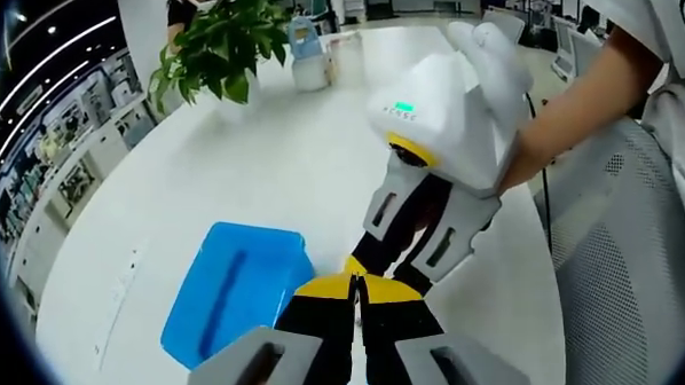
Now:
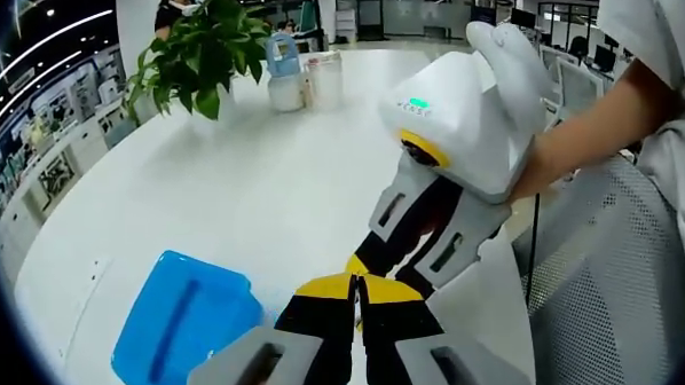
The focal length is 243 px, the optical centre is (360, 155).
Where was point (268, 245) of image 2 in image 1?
[312, 210]
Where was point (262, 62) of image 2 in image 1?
[285, 46]
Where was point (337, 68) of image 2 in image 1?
[358, 46]
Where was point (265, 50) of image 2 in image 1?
[286, 35]
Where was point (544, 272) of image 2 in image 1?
[563, 225]
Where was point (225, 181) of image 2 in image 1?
[261, 158]
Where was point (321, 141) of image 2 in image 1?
[349, 115]
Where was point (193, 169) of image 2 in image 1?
[226, 151]
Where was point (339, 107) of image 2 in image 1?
[362, 83]
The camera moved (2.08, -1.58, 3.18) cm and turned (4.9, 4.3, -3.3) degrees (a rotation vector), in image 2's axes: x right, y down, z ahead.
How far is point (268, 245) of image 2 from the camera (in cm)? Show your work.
Same point in image 1: (312, 210)
Lens distortion: too large to triangulate
Estimated depth: about 26.5 cm
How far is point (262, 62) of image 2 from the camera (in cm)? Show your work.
Same point in image 1: (285, 46)
Lens distortion: too large to triangulate
Estimated depth: about 53.5 cm
